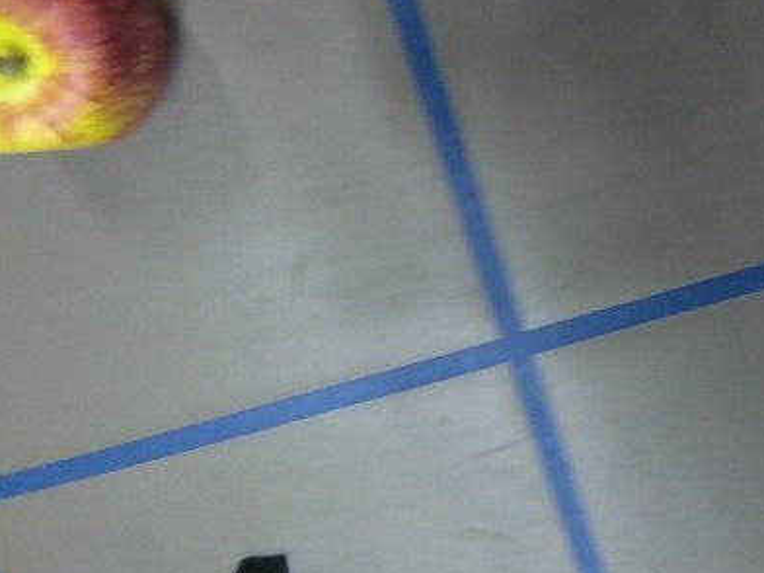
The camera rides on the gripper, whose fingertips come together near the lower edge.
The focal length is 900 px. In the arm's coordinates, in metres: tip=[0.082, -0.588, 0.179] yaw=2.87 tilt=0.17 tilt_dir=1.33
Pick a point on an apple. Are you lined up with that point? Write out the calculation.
Apple: at (34, 45)
Going straight down, the gripper lands at: (530, 264)
Offset right in the picture ≈ -0.142 m
Offset up in the picture ≈ 0.086 m
Picture right, in the arm's axes = (cos(yaw), sin(yaw)) = (cos(2.87), sin(2.87)) = (-0.963, 0.268)
Picture up, in the arm's axes = (-sin(yaw), cos(yaw)) = (-0.268, -0.963)
Move = offset right * picture right + offset up * picture up = -0.142 * (-0.963, 0.268) + 0.086 * (-0.268, -0.963) = (0.114, -0.121) m
New position = tip + move = (0.082, -0.588) + (0.114, -0.121) = (0.196, -0.709) m
Length of the move = sqrt(0.114^2 + (-0.121)^2) = 0.166 m
Lined up (within 0.02 m)? 0.166 >= 0.02, so no
